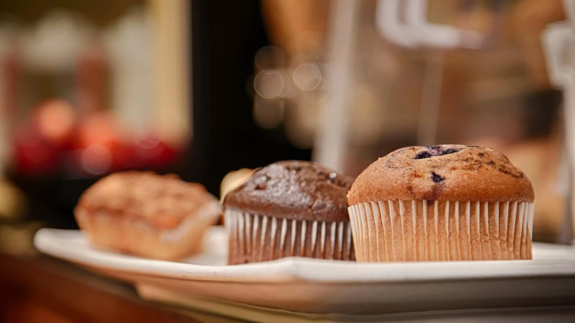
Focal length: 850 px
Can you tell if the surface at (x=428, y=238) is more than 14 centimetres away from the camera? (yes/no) yes
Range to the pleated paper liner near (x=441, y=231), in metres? 0.342 metres
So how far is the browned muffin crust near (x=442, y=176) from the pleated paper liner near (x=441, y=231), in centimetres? 2.2 centimetres
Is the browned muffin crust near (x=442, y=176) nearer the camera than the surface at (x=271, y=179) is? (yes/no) yes
